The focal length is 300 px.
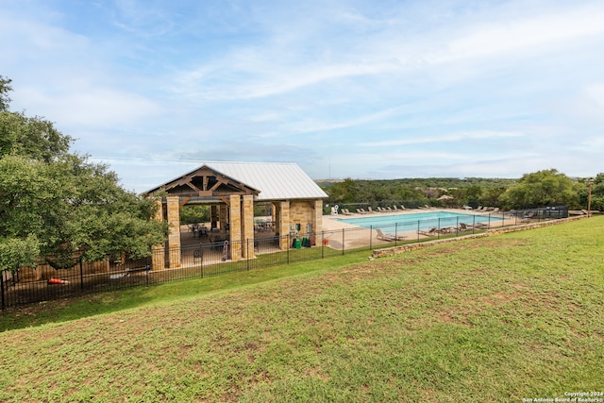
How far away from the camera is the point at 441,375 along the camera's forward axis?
474 cm

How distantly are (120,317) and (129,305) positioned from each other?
11.7 feet

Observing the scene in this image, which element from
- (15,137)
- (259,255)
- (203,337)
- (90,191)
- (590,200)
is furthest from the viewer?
(590,200)

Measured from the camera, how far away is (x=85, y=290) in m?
12.3

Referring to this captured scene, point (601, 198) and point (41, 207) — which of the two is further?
point (601, 198)

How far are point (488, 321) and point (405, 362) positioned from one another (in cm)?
250

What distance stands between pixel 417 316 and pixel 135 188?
15.9 metres

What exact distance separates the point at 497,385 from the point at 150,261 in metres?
16.2

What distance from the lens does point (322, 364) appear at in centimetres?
505

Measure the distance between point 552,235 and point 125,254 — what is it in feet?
72.1

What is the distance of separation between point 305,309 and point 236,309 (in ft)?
5.66

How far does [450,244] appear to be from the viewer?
48.4 feet

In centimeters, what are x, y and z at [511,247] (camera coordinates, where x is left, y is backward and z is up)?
(-861, -1219, -190)

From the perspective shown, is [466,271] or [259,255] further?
[259,255]

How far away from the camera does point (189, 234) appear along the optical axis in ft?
83.8

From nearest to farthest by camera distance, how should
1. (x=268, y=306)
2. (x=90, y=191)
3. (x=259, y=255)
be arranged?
(x=268, y=306)
(x=90, y=191)
(x=259, y=255)

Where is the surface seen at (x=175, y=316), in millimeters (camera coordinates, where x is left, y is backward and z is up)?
(3018, -7035, -2738)

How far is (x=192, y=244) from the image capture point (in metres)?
21.2

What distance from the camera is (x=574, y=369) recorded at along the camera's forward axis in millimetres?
4785

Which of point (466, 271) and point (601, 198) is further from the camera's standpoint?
point (601, 198)

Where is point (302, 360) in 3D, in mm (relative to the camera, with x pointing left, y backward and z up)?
(-8, -5184, -2778)

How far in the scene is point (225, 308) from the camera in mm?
7453

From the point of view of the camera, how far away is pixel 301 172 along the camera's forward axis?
23.2m
